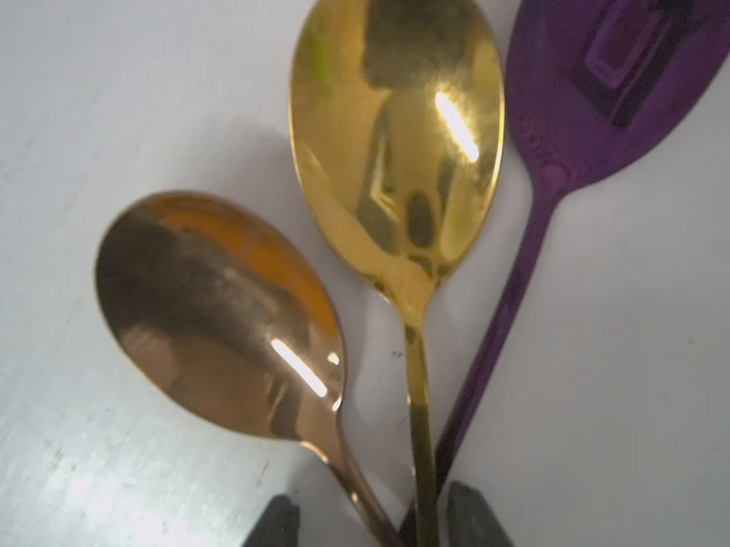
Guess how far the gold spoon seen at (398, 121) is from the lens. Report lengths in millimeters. ~84 mm
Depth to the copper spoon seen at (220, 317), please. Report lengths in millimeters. ~79 mm
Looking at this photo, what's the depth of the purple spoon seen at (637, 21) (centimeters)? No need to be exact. ~9 cm
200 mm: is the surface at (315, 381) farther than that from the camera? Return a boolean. false
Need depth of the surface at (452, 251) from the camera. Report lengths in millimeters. ~89 mm
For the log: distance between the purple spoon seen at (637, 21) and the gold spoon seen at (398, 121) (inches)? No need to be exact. ~2 in
